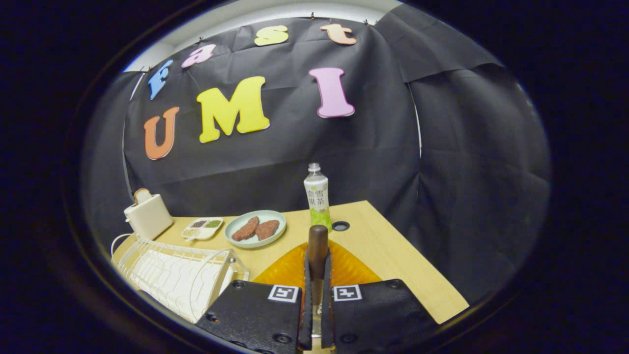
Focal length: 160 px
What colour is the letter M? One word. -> Yellow
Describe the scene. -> A gripper with black parts and square markers reaches over a light wooden table holding a bottle, a plate of brown food, a small tray, a white toaster-like object and a white wire rack. Behind the table hangs a black cloth with colourful letters spelling "Fast UMI". The view is a round fisheye image with dark edges.
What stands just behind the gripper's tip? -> It is a plastic drink bottle with a white and green label.
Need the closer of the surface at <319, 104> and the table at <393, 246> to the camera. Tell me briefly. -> The nearer one is the table at <393, 246>.
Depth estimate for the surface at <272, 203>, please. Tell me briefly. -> The camera is 65.0 centimetres from the surface at <272, 203>.
